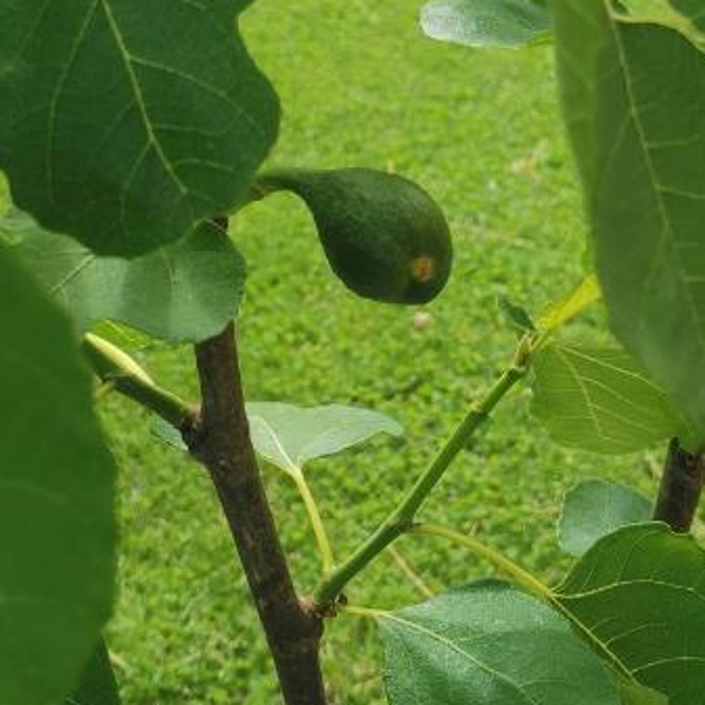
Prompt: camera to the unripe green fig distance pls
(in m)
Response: ~0.587 m

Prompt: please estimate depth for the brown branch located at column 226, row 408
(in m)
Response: ~0.607 m

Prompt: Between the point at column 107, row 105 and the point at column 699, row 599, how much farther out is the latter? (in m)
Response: ~0.171 m

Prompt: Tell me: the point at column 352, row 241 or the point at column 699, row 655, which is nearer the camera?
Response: The point at column 352, row 241

